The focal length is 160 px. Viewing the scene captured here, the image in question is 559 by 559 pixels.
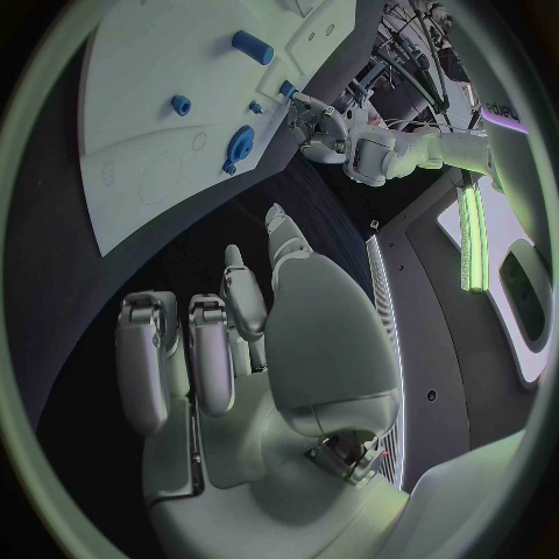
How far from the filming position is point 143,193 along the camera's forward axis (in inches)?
5.44

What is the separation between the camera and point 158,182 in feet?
0.493

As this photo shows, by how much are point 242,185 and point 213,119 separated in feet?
0.992

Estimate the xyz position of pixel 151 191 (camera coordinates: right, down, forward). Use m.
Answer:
(-0.154, -0.087, 0.149)

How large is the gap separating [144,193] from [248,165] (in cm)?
28.3

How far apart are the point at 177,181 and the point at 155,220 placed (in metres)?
0.061

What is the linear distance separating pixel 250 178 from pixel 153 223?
0.348 m

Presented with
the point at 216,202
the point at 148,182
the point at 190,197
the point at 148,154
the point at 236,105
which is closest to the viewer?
the point at 148,154

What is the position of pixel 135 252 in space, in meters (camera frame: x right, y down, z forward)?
(-0.217, -0.033, 0.186)

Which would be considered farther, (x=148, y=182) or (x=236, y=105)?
(x=236, y=105)

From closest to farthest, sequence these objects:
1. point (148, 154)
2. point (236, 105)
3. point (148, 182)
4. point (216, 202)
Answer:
1. point (148, 154)
2. point (148, 182)
3. point (236, 105)
4. point (216, 202)

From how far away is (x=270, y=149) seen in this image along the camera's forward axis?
412 millimetres

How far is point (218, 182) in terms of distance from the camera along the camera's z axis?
288 millimetres

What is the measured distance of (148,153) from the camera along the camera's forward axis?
0.357 ft

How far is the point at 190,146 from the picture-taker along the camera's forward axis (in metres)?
0.156

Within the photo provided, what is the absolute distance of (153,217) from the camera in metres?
0.181

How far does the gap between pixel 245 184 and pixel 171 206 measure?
295mm

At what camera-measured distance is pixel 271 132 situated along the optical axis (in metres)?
0.321

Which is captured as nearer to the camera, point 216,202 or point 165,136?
point 165,136

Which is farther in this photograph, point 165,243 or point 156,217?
point 165,243

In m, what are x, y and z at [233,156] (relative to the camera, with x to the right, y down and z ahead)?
(-0.074, -0.174, 0.241)

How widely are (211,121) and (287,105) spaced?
0.210 meters

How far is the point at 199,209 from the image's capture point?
12.01 inches
